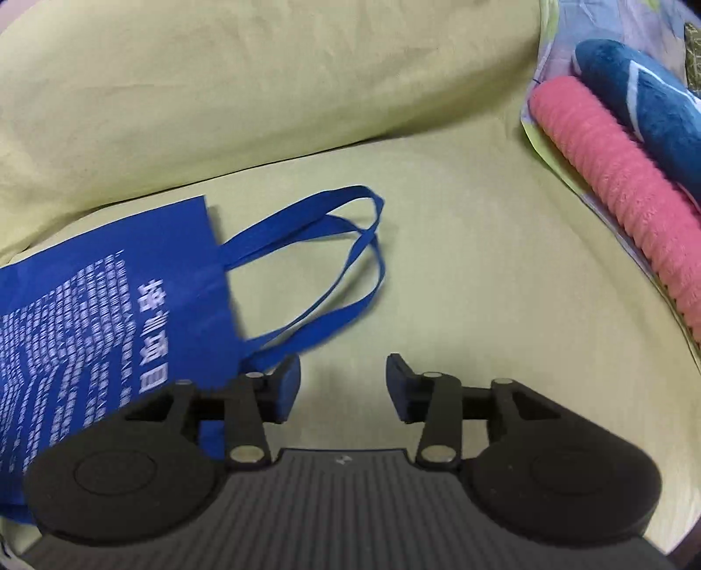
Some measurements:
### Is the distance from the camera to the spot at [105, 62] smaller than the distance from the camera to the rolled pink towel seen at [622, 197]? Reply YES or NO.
NO

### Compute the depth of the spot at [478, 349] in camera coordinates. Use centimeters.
Approximately 23.5 cm.

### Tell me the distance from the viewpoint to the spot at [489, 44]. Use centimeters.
About 35.1 cm.

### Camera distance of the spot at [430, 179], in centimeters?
The depth is 38.6 cm.

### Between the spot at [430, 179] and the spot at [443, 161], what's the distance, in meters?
About 0.054 m, straight-line.

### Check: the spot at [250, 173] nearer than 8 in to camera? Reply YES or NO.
NO

